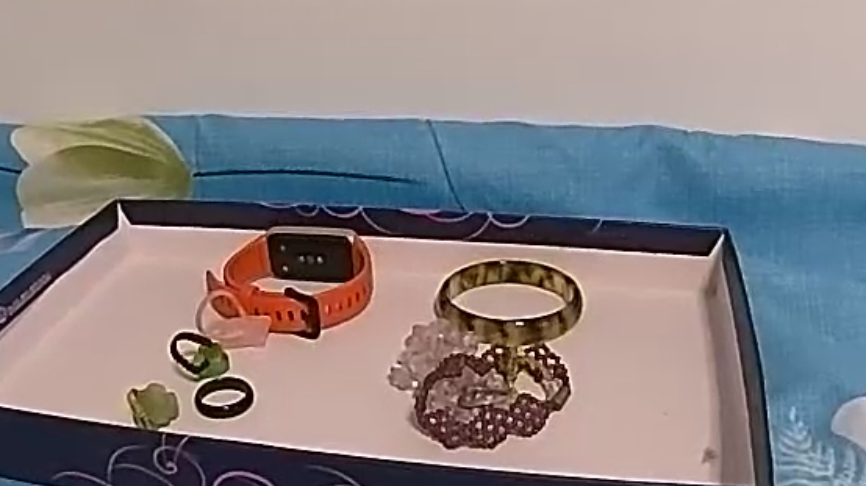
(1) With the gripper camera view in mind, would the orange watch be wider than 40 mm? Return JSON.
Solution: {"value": true}
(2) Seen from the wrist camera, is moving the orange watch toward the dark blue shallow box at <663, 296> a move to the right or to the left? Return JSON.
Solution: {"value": "right"}
